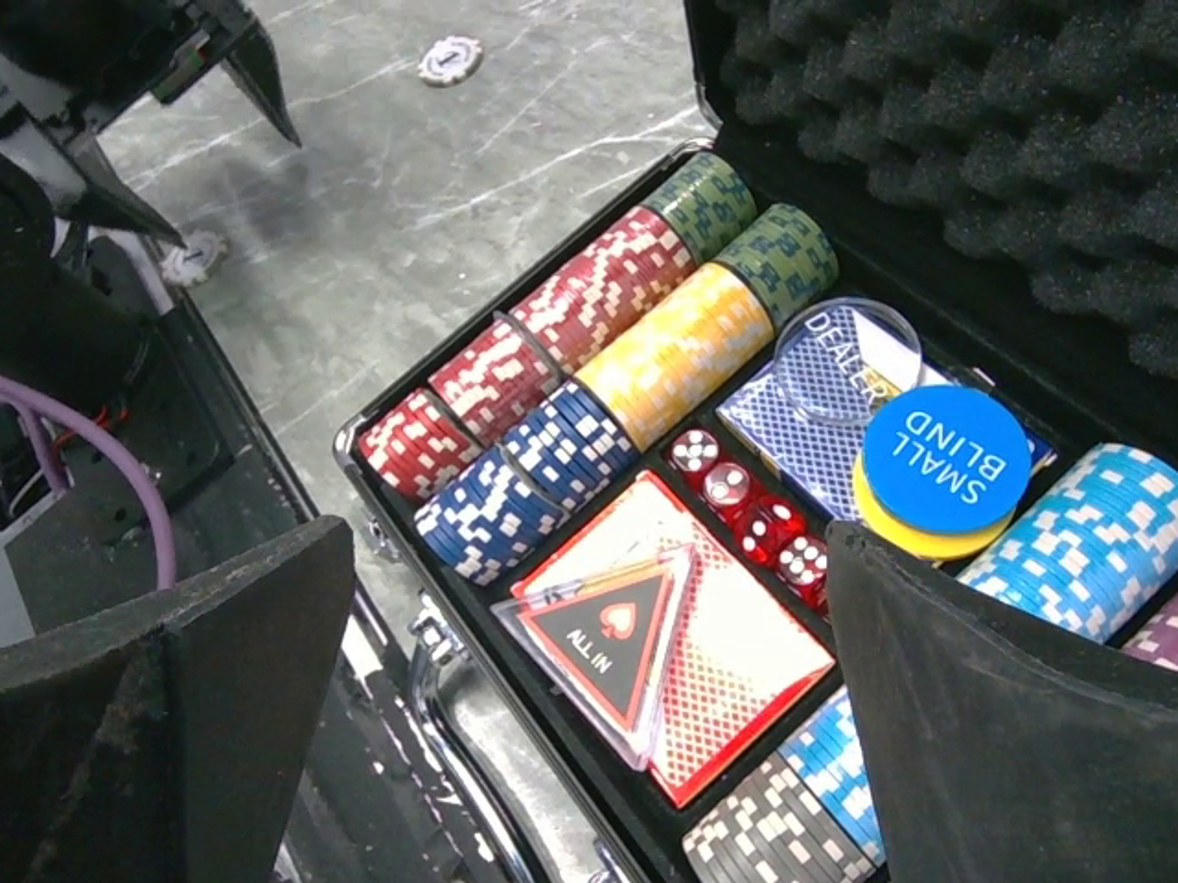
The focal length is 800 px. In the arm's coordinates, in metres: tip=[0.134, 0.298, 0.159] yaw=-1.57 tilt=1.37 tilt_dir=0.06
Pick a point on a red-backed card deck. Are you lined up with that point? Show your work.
Red-backed card deck: pixel (750, 661)
Where the gripper would land if lowered straight down: (702, 672)
Error right in the picture ≈ 0.015 m
Error up in the picture ≈ 0.003 m
Picture right, in the arm's axes = (cos(yaw), sin(yaw)) = (cos(-1.57), sin(-1.57)) = (0.001, -1.000)
Picture up, in the arm's axes = (-sin(yaw), cos(yaw)) = (1.000, 0.001)
Move = error right × picture right + error up × picture up = 0.015 × (0.001, -1.000) + 0.003 × (1.000, 0.001) = (0.003, -0.015) m
Target = tip + move = (0.134, 0.298) + (0.003, -0.015) = (0.137, 0.283) m
Length of the move = √(0.003² + (-0.015)²) = 0.015 m
Lined up (within 0.02 m)? 0.015 < 0.02, so yes
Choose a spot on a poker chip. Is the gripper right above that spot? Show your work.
Poker chip: pixel (1114, 528)
Where the gripper would land if lowered straight down: (702, 672)
Error right in the picture ≈ 0.121 m
Error up in the picture ≈ 0.028 m
Picture right, in the arm's axes = (cos(yaw), sin(yaw)) = (cos(-1.57), sin(-1.57)) = (0.001, -1.000)
Picture up, in the arm's axes = (-sin(yaw), cos(yaw)) = (1.000, 0.001)
Move = error right × picture right + error up × picture up = 0.121 × (0.001, -1.000) + 0.028 × (1.000, 0.001) = (0.028, -0.121) m
Target = tip + move = (0.134, 0.298) + (0.028, -0.121) = (0.162, 0.177) m
Length of the move = √(0.028² + (-0.121)²) = 0.124 m
Lined up (within 0.02 m)? 0.124 ≥ 0.02, so no
